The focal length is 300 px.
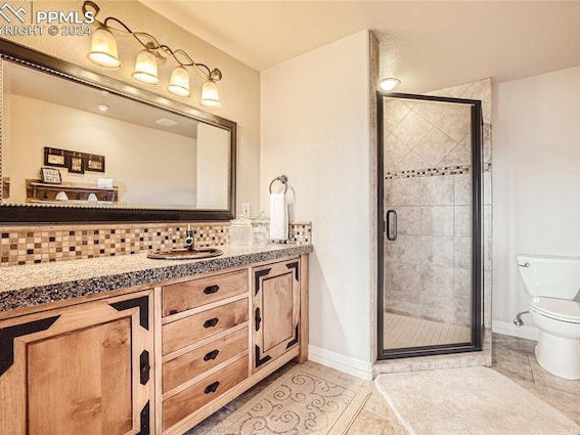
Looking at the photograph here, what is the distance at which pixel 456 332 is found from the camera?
2.65 metres

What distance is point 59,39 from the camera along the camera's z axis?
4.82 feet

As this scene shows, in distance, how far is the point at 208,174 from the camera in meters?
2.18

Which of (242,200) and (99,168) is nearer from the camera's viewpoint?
(99,168)

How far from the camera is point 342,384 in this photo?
6.38 feet

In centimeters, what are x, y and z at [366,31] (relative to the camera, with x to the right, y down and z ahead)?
(52, -127, 200)

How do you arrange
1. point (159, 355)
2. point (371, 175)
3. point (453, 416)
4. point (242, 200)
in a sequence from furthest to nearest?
1. point (242, 200)
2. point (371, 175)
3. point (453, 416)
4. point (159, 355)

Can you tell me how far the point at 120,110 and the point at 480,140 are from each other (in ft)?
8.24

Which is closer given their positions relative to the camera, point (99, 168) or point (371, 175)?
point (99, 168)

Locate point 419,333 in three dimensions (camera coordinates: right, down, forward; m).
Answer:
(1.18, 1.05, 2.67)

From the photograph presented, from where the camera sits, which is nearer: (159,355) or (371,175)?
(159,355)

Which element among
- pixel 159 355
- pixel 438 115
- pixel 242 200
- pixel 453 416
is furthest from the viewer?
pixel 438 115

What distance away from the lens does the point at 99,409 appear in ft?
3.69

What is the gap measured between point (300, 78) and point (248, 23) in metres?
0.57

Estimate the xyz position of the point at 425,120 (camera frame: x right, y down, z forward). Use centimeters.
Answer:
(139, -100, 301)

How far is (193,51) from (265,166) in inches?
38.5

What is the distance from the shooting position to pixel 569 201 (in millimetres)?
2446

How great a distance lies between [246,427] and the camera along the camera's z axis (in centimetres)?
155

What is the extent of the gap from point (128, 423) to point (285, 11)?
2.28 metres

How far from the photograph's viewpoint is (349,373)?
2071mm

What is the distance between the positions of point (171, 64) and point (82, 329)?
165 cm

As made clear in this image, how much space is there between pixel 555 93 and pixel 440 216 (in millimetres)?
1376

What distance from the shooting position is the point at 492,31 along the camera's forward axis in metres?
1.98
